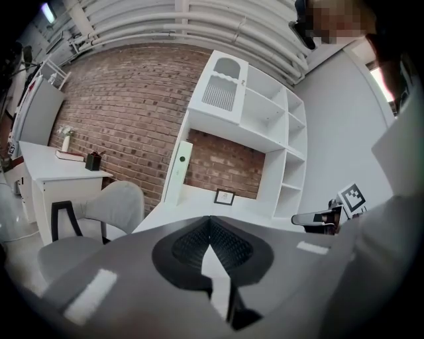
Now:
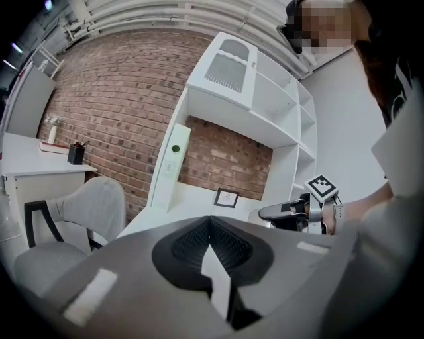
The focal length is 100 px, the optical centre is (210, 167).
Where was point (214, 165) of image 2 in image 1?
[214, 169]
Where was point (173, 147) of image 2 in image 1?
[181, 158]
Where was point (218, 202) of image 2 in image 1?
[217, 200]
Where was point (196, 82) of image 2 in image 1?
[195, 105]
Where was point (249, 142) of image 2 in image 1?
[244, 148]
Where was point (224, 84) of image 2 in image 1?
[217, 105]
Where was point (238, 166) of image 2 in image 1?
[234, 169]
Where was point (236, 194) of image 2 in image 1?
[232, 194]
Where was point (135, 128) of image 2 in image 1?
[146, 140]
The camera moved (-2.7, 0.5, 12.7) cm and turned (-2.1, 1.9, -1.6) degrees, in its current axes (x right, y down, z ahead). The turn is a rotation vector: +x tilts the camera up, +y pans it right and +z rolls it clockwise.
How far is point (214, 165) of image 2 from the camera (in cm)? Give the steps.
Match in image 1: (214, 169)
Lens distortion: small
Without the rotation = (214, 169) rotated by (2.1, -1.9, 1.6) degrees = (211, 165)
Shift in x = 211 - 214 = -3 px, too small to triangulate
Estimated depth ≈ 70.0 cm
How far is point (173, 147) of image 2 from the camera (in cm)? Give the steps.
Match in image 1: (181, 158)
Lens distortion: small
Without the rotation = (181, 158) rotated by (2.1, -1.9, 1.6) degrees = (178, 153)
Shift in y = 153 - 147 = 6 px, too small to triangulate
Estimated depth ≈ 32.2 cm
